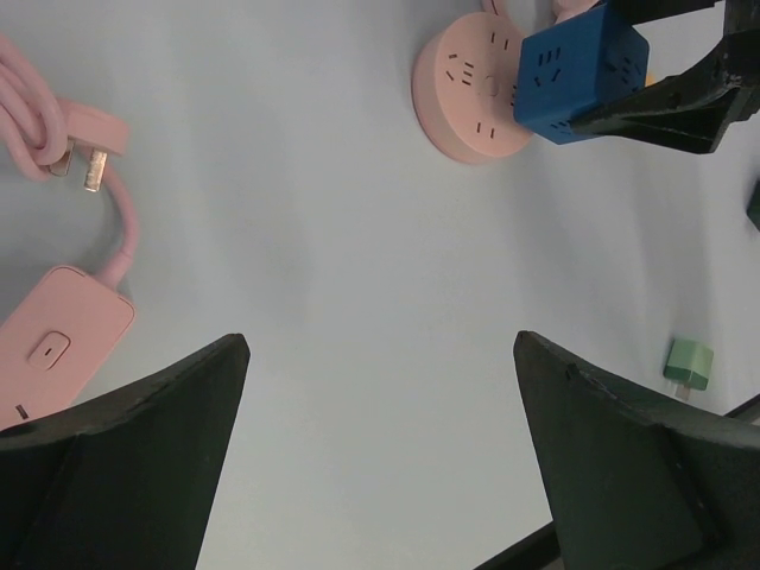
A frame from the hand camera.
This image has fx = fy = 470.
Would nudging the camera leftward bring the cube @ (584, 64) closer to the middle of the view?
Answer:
no
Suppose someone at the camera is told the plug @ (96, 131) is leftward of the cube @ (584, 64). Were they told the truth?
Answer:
yes
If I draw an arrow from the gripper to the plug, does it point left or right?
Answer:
left
